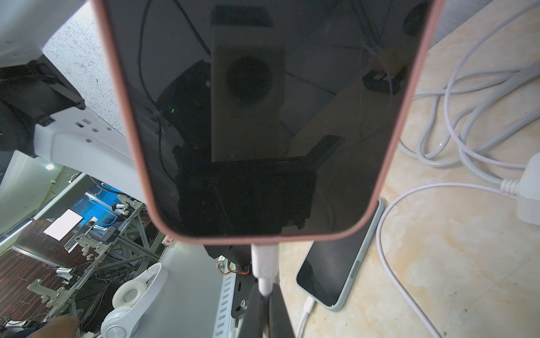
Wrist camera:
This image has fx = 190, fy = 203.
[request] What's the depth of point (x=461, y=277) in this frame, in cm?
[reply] 16.2 centimetres
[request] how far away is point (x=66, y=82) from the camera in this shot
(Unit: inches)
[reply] 9.2 inches
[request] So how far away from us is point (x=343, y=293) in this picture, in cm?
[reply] 21.2 centimetres
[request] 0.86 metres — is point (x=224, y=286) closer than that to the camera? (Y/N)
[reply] Y
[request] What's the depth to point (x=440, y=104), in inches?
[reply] 11.3 inches
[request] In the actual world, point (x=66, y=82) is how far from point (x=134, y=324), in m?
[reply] 0.552 metres
